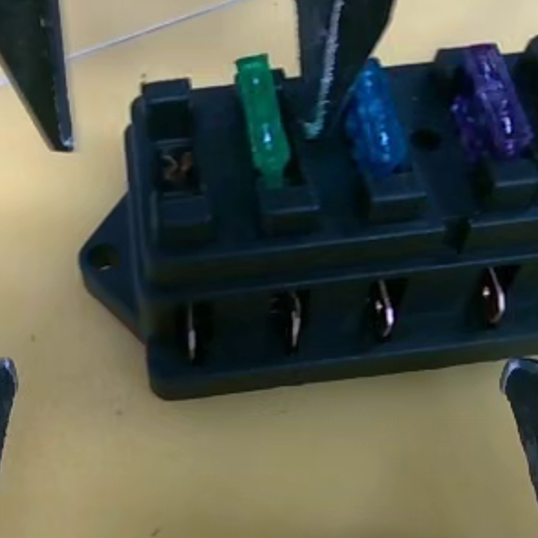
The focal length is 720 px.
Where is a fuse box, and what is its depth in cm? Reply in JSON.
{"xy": [498, 207], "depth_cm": 11.1}
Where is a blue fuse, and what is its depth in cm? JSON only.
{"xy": [377, 136], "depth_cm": 11.0}
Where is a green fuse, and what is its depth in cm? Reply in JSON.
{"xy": [255, 79], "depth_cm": 11.7}
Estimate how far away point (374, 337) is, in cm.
12.1
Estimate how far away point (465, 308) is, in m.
0.123
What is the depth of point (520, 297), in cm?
12.4
